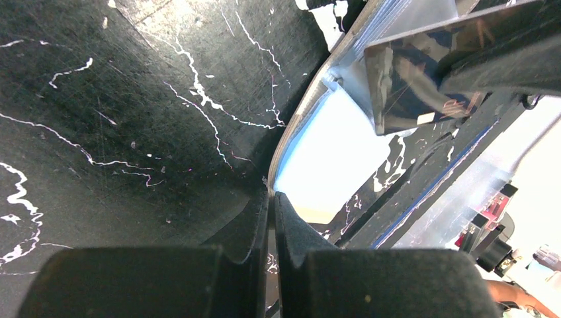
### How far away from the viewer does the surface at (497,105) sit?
12.9 inches

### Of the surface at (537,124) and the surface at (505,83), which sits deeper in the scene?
the surface at (537,124)

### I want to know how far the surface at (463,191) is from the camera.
18.3 inches

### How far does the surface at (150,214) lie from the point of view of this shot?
4.8 inches

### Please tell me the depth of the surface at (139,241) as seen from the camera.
5.0 inches

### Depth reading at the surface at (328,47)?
5.1 inches

